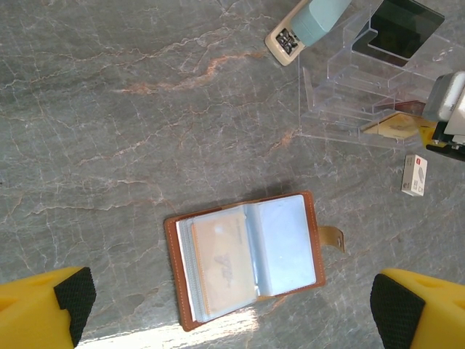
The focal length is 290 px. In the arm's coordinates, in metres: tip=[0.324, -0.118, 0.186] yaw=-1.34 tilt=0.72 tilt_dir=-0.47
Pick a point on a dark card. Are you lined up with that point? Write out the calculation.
Dark card: at (399, 30)
Where the gripper would land if it went straight down: (135, 230)
Offset right in the image ~ 0.222 m
Offset up in the image ~ 0.183 m
Image right, in the arm's axes = (cos(yaw), sin(yaw)) = (cos(-1.34), sin(-1.34)) = (0.229, -0.973)
Image up, in the arm's axes = (-sin(yaw), cos(yaw)) = (0.973, 0.229)
Move = offset right * image right + offset up * image up = 0.222 * (0.229, -0.973) + 0.183 * (0.973, 0.229) = (0.229, -0.174) m
Goal = tip + move = (0.324, -0.118) + (0.229, -0.174) = (0.553, -0.292) m
Length of the move = sqrt(0.229**2 + (-0.174)**2) = 0.288 m
Lined up (within 0.02 m)? 0.288 >= 0.02, so no
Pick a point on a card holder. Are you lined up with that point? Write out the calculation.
Card holder: at (290, 243)
Where the gripper would land if it went straight down: (135, 230)
Offset right in the image ~ 0.151 m
Offset up in the image ~ -0.022 m
Image right, in the arm's axes = (cos(yaw), sin(yaw)) = (cos(-1.34), sin(-1.34)) = (0.229, -0.973)
Image up, in the arm's axes = (-sin(yaw), cos(yaw)) = (0.973, 0.229)
Move = offset right * image right + offset up * image up = 0.151 * (0.229, -0.973) + (-0.022) * (0.973, 0.229) = (0.013, -0.152) m
Goal = tip + move = (0.324, -0.118) + (0.013, -0.152) = (0.337, -0.270) m
Length of the move = sqrt(0.013**2 + (-0.152)**2) = 0.153 m
Lined up (within 0.02 m)? 0.153 >= 0.02, so no
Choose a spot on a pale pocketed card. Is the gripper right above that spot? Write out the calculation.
Pale pocketed card: at (219, 265)
Where the gripper would land if it went straight down: (135, 230)
Offset right in the image ~ 0.073 m
Offset up in the image ~ -0.037 m
Image right, in the arm's axes = (cos(yaw), sin(yaw)) = (cos(-1.34), sin(-1.34)) = (0.229, -0.973)
Image up, in the arm's axes = (-sin(yaw), cos(yaw)) = (0.973, 0.229)
Move = offset right * image right + offset up * image up = 0.073 * (0.229, -0.973) + (-0.037) * (0.973, 0.229) = (-0.019, -0.080) m
Goal = tip + move = (0.324, -0.118) + (-0.019, -0.080) = (0.305, -0.198) m
Length of the move = sqrt((-0.019)**2 + (-0.080)**2) = 0.082 m
Lined up (within 0.02 m)? 0.082 >= 0.02, so no
